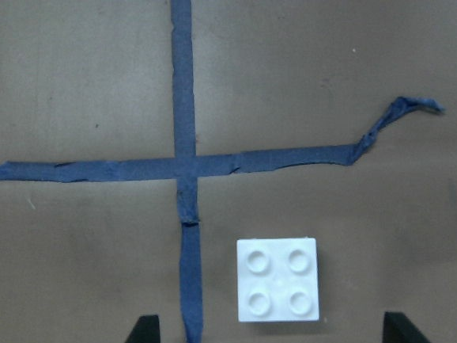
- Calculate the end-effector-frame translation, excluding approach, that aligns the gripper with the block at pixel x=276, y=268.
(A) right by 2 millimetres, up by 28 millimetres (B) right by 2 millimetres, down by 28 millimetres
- (A)
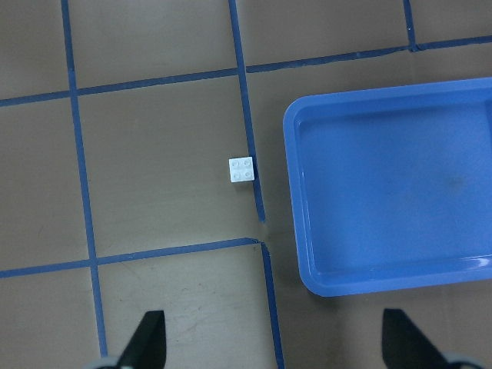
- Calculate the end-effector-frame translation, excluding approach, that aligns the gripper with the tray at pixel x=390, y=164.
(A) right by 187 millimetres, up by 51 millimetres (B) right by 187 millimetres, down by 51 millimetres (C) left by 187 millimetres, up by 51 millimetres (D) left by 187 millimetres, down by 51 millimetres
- (A)
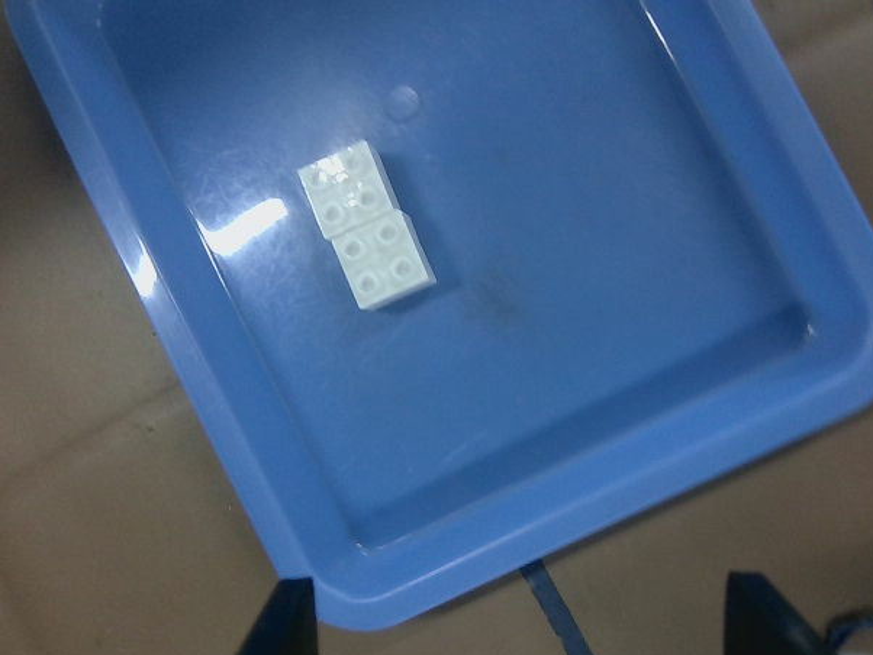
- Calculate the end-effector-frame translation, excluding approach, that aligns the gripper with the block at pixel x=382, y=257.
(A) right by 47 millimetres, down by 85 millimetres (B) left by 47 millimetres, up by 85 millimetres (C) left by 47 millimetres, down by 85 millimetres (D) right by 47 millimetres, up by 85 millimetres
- (B)
